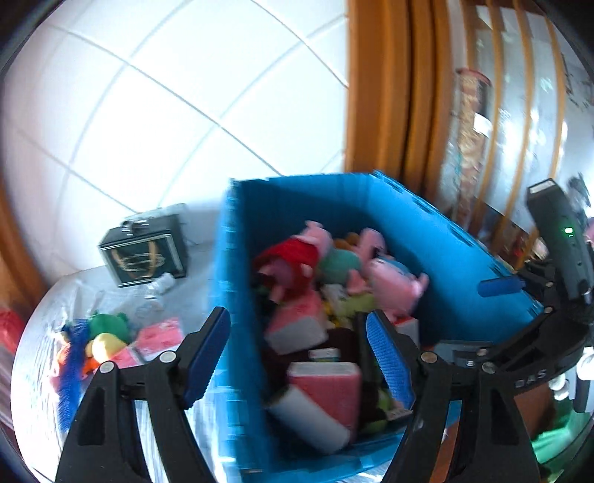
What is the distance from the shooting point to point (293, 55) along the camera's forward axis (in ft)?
1.788

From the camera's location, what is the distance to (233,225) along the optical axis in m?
0.328

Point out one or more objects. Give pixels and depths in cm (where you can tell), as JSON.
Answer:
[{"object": "table", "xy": [202, 250], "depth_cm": 78.8}, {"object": "toys", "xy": [105, 336]}]

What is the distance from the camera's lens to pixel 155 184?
0.646 m

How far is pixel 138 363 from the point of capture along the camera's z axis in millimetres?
352

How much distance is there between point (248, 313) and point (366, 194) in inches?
18.78

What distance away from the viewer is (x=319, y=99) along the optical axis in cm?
66.5

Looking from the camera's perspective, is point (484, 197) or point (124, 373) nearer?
point (124, 373)

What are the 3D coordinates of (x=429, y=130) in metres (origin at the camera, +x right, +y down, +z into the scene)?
(0.550, -0.499, 0.724)

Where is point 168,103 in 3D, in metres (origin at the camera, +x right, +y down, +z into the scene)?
(-0.396, -0.463, 0.515)

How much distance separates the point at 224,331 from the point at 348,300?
36.7 centimetres

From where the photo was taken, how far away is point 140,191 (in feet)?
2.092

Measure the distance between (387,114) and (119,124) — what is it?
2.929 feet

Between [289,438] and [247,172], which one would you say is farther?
[247,172]

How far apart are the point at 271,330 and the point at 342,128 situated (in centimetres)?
74.5

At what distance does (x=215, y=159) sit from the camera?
2.236 feet

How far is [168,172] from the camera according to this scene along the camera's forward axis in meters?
0.644
